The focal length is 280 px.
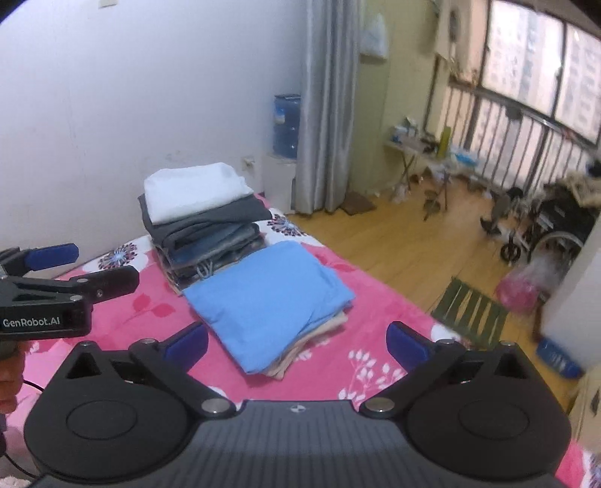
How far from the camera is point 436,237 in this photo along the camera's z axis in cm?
173.0

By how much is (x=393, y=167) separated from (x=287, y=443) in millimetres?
2256

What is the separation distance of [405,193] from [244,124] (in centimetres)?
136.6

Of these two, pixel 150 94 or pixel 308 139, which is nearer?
pixel 150 94

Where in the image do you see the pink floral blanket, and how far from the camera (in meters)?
[376,312], 0.600 meters

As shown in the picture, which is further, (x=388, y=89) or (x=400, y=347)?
(x=388, y=89)

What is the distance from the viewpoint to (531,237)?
1362 mm

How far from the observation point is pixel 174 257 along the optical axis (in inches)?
21.05

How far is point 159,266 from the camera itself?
661 millimetres

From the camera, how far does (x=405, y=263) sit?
151.3cm

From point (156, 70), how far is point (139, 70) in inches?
3.42

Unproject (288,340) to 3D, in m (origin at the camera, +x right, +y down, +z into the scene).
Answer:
(-0.020, 0.138, 0.456)

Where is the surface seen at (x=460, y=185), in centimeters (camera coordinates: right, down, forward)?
(165.4, -75.4, 249.2)

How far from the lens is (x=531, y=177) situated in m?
1.962

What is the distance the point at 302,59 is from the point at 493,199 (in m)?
2.256

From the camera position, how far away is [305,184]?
65.16 inches

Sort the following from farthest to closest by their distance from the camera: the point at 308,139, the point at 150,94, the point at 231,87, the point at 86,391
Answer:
the point at 308,139
the point at 231,87
the point at 150,94
the point at 86,391

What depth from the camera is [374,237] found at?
1684 mm
